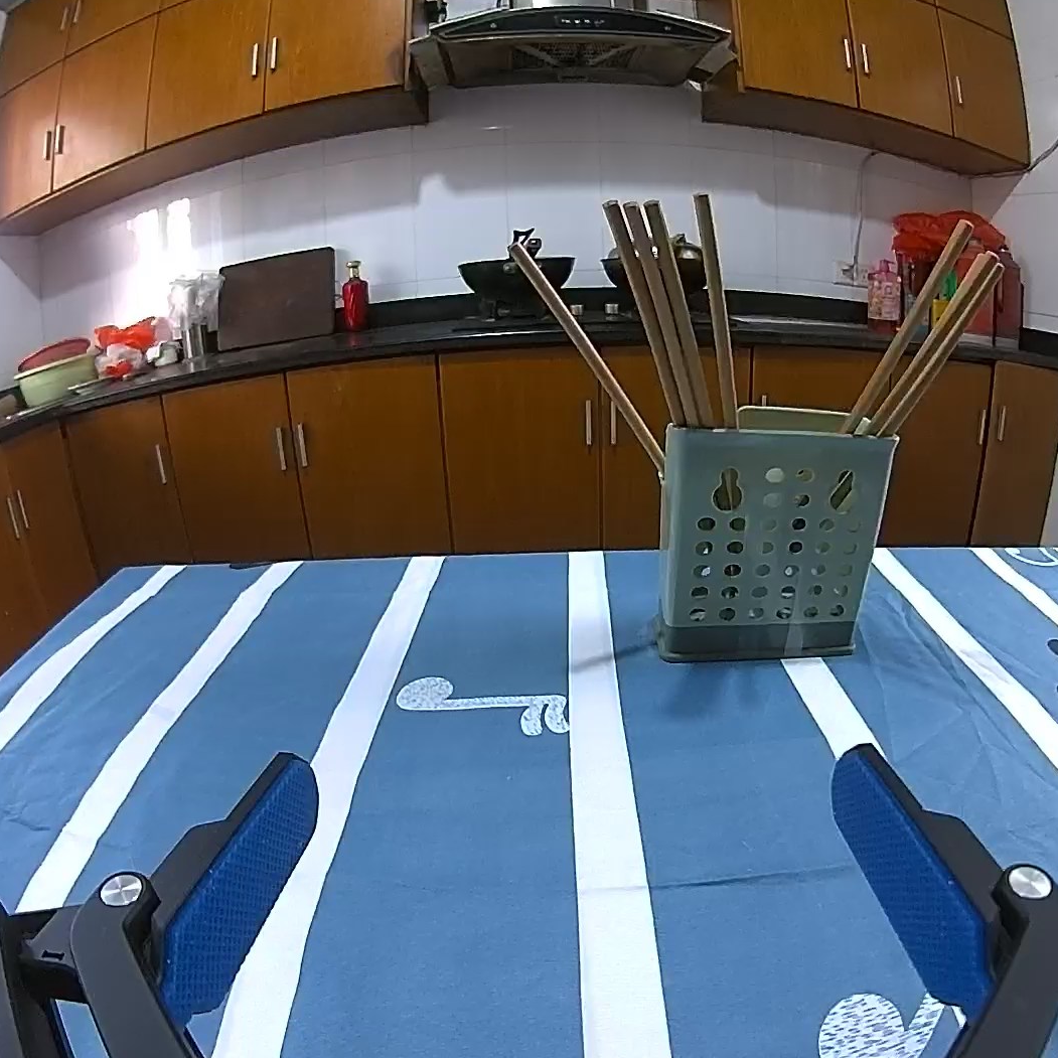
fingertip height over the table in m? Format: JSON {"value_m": 0.120}
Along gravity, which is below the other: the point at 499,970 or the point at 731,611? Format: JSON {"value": "point at 499,970"}
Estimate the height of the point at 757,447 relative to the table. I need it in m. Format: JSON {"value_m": 0.133}
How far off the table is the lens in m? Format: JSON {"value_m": 0.207}
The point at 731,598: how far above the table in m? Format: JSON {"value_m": 0.041}
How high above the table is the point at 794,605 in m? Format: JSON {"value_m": 0.036}
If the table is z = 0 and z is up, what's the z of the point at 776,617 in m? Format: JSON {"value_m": 0.028}
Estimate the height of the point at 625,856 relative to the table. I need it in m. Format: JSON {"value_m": 0.000}
